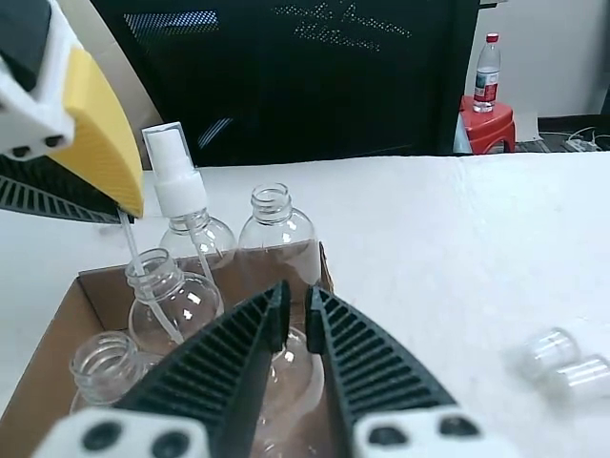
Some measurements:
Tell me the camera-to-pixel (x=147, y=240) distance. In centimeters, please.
roughly 40.7 centimetres

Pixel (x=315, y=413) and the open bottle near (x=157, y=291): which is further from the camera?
pixel (x=315, y=413)

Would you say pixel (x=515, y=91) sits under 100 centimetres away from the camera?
no

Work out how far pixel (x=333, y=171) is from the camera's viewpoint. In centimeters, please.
roughly 48.3 centimetres

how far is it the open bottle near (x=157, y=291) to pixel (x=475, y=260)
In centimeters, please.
roughly 25.6 centimetres

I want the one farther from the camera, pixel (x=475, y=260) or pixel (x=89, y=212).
pixel (x=475, y=260)

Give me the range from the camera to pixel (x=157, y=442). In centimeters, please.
roughly 7.1 centimetres

